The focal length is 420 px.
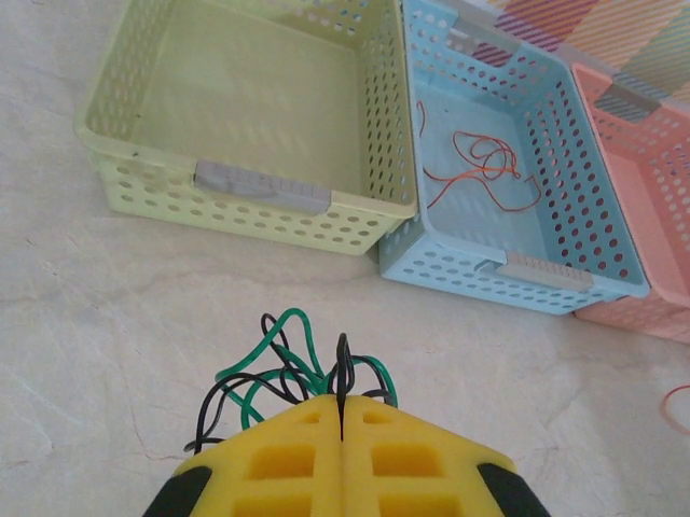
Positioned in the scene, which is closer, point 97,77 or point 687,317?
point 97,77

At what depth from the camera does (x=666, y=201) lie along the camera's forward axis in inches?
21.01

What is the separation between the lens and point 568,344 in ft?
1.263

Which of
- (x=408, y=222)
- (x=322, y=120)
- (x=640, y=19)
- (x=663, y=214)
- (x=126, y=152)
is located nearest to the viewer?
(x=126, y=152)

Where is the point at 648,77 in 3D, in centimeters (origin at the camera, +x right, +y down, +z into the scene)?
(39.2, -23.2, 53.1)

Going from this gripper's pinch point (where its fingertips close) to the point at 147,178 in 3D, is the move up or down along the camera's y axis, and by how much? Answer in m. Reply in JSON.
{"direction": "up", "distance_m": 0.084}

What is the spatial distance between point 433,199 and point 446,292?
0.309ft

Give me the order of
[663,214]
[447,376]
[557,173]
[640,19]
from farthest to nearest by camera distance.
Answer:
[663,214], [640,19], [557,173], [447,376]

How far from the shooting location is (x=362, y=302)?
1.077 ft

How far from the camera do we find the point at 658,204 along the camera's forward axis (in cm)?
54.3

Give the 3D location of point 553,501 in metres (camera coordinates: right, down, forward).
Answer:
(0.158, 0.178, 0.308)

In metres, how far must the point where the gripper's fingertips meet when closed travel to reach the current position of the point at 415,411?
0.228

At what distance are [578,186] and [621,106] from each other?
183 millimetres

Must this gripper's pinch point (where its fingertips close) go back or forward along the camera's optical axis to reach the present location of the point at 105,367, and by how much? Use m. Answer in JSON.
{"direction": "forward", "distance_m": 0.153}

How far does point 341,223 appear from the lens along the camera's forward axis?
29.6cm

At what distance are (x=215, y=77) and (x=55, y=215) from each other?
0.186 m

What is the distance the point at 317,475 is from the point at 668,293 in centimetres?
38.2

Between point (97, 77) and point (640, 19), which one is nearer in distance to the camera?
point (97, 77)

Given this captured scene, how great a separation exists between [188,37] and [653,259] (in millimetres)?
560

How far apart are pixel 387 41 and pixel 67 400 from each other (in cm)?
38.0

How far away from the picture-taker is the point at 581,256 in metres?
0.391

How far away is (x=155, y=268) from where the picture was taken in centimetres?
28.3

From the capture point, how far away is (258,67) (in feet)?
1.324

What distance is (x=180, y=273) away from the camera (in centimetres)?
28.8

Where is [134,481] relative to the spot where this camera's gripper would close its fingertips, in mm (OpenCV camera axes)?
(-111, 85, 133)

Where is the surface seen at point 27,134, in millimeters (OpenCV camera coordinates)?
(-219, -88, 294)

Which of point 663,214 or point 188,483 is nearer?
point 188,483
